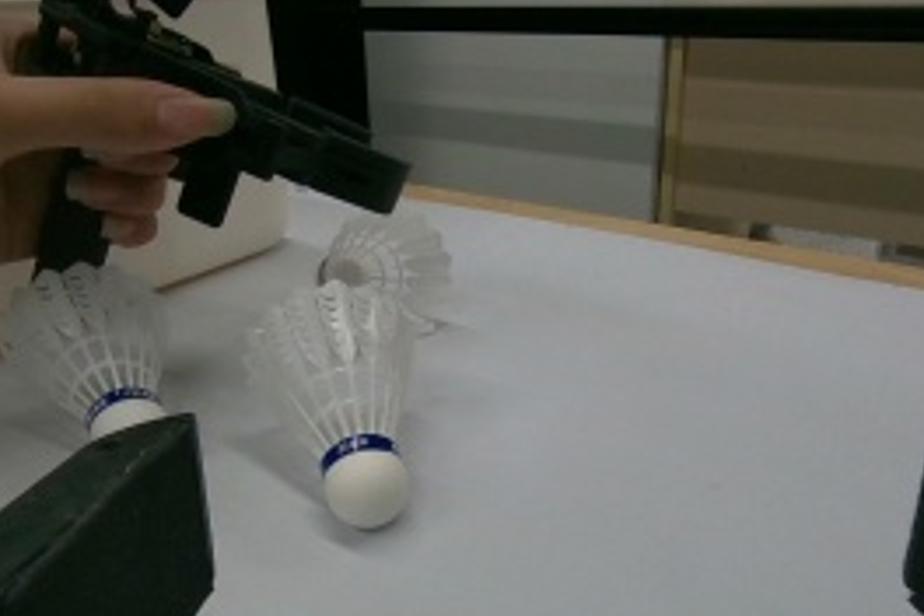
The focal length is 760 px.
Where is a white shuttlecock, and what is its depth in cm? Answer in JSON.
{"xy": [78, 323], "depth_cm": 27.7}
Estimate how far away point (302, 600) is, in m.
0.212
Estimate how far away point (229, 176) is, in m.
0.286
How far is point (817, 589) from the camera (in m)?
0.208
